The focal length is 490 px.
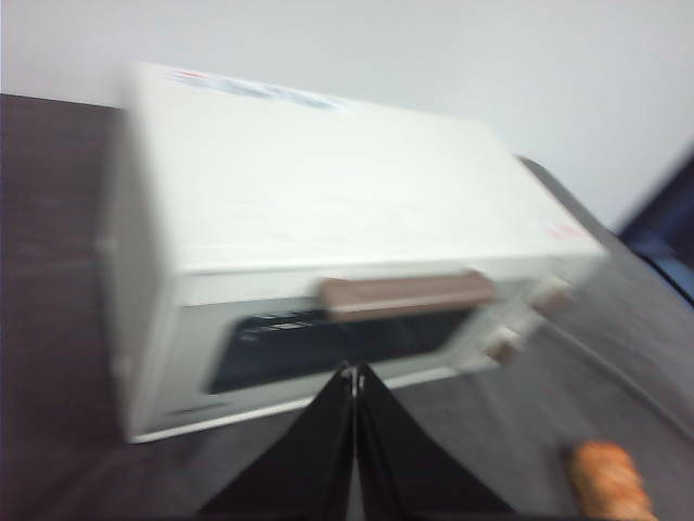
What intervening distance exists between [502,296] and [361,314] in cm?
17.6

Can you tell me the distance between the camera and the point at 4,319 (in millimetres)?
400

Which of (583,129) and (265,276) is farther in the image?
(583,129)

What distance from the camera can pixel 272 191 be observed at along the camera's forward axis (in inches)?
11.82

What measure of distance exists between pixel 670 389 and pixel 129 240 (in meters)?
0.708

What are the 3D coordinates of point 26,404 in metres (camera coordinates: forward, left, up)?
(0.360, 0.240, -0.104)

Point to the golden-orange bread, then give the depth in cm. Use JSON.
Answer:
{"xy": [609, 480], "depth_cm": 47.2}

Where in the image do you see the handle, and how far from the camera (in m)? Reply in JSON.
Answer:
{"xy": [408, 295], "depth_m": 0.300}

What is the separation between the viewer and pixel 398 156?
15.47 inches

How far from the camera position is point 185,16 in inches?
24.16

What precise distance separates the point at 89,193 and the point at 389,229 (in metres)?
0.382

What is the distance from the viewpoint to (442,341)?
44.6cm

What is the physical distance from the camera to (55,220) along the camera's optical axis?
1.615 feet

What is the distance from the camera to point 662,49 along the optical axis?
983mm

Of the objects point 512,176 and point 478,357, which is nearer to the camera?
point 512,176

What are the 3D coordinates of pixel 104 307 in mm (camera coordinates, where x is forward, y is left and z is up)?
(443, 224, -42)

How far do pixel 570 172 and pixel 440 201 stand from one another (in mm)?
965

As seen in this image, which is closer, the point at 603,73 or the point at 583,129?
the point at 603,73

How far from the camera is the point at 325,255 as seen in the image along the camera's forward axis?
278mm
